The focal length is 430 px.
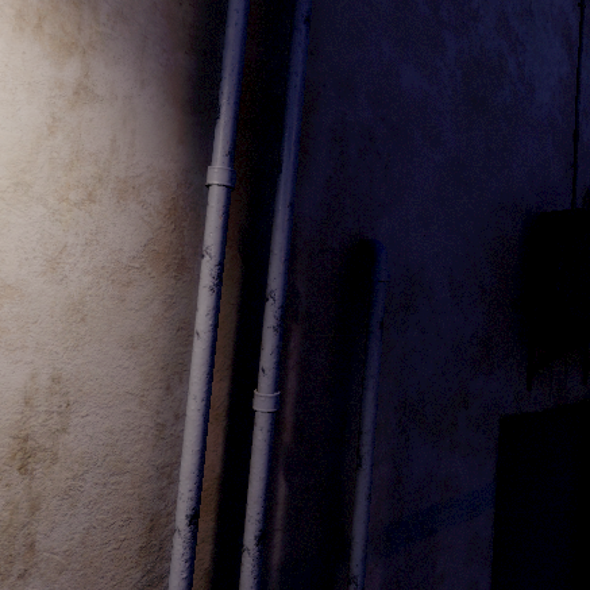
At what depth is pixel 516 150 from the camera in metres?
2.08

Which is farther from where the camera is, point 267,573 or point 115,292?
point 267,573

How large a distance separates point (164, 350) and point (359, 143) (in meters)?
0.97

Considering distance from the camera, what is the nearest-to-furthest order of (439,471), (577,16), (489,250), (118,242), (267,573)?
(118,242), (267,573), (439,471), (489,250), (577,16)

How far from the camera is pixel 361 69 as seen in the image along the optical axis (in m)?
1.52

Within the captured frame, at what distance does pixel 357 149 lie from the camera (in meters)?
1.53

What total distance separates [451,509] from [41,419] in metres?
1.65

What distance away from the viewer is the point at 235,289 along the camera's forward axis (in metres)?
1.31

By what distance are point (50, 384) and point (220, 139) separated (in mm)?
724

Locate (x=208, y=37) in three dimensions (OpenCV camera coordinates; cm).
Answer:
(-25, -75, 122)

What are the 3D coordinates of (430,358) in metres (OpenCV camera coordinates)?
(0.57, 0.26, 1.79)

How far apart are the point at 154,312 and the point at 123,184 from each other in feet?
1.12

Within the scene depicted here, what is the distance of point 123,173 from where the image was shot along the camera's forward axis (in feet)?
3.69

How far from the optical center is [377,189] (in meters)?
1.59

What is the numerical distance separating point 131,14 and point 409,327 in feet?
4.52

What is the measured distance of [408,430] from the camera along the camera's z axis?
5.70 feet

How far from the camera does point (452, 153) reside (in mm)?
1819

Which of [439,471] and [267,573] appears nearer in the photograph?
[267,573]

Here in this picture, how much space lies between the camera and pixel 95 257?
110cm

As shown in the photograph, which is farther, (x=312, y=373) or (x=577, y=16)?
(x=577, y=16)

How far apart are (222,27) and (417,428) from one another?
1599 mm

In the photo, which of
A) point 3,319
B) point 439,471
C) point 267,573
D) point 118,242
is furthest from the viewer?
point 439,471

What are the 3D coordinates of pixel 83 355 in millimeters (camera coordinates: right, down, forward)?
(-513, 143, 1105)
